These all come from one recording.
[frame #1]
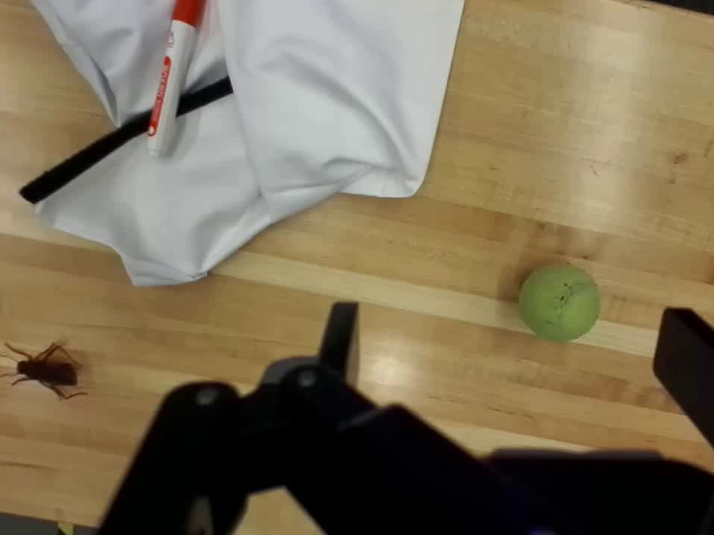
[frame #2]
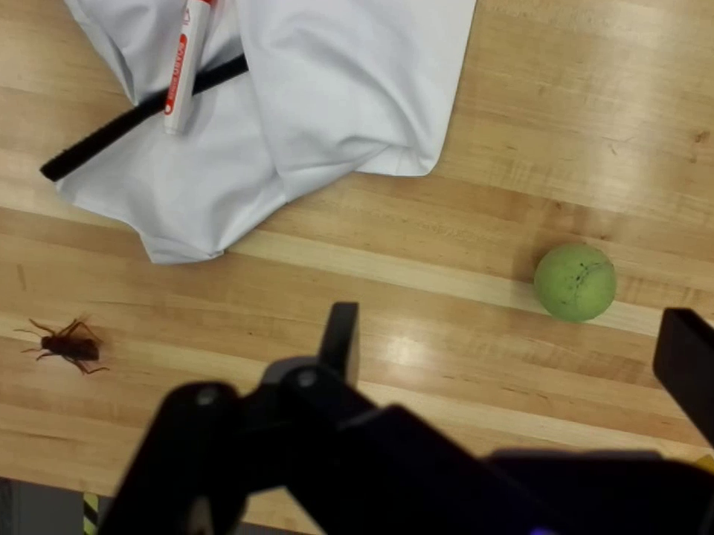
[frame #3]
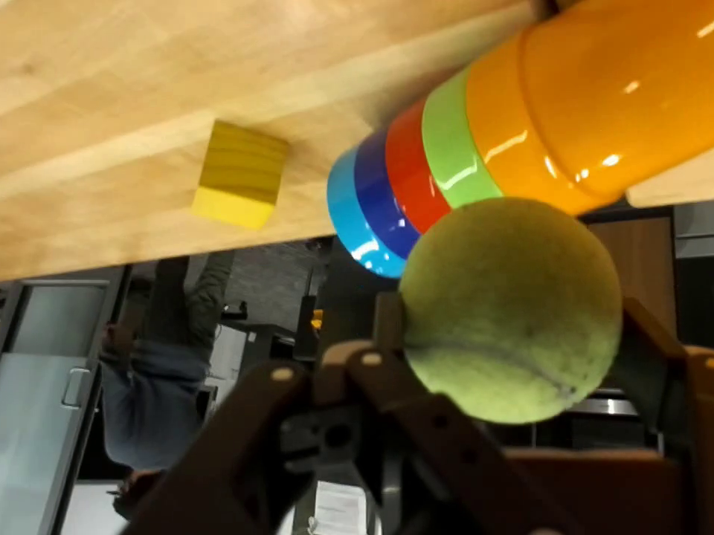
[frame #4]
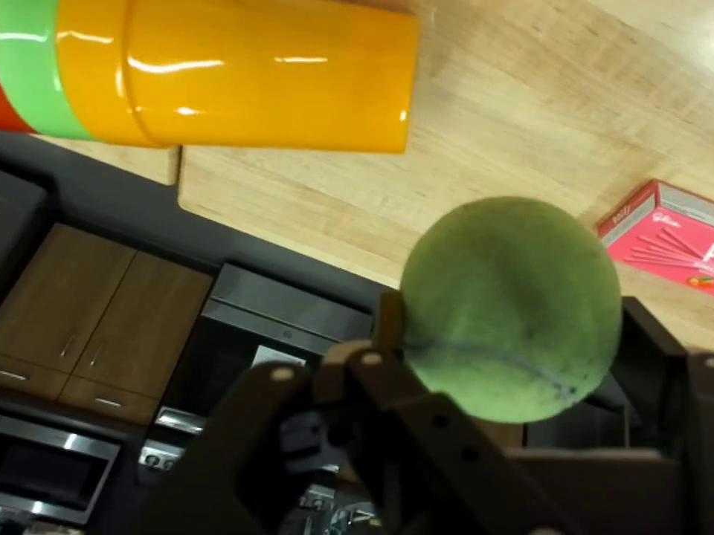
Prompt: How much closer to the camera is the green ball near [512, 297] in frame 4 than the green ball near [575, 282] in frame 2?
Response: 28.2 cm

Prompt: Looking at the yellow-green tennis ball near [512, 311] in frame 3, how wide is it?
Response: 5.6 cm

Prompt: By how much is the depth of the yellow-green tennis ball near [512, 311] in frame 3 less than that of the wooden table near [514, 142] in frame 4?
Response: 19.9 cm

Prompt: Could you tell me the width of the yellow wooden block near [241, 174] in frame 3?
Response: 5.0 cm

